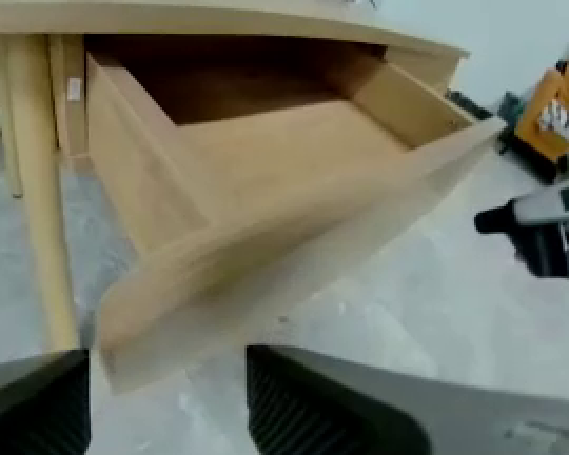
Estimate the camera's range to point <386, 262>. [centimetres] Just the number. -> 75.4
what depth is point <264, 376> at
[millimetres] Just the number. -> 93
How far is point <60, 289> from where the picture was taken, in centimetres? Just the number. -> 27.5
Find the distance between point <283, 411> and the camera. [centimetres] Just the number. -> 8.5
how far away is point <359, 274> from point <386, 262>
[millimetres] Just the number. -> 96
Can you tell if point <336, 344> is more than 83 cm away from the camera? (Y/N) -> N.
